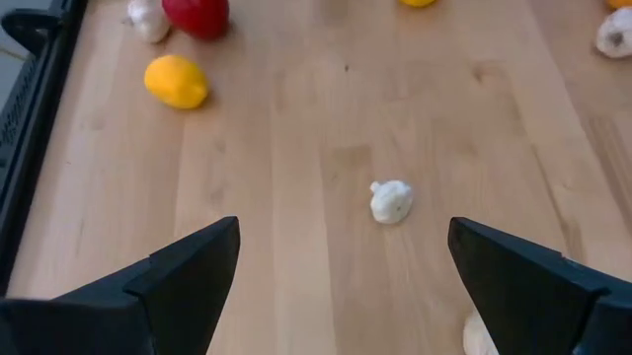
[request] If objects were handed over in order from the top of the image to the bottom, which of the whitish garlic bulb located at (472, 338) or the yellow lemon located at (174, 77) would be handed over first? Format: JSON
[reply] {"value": "the yellow lemon"}
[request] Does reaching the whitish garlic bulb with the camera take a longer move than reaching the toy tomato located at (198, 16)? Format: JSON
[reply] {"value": "no"}
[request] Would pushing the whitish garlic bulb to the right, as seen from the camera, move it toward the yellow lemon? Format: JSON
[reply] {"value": "no"}
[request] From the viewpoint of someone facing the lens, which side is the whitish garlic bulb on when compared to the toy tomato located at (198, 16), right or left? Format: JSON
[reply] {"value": "left"}
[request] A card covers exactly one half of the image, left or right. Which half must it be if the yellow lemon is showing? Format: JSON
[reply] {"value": "right"}
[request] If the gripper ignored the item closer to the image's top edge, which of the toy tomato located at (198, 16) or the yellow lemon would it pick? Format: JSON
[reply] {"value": "the yellow lemon"}
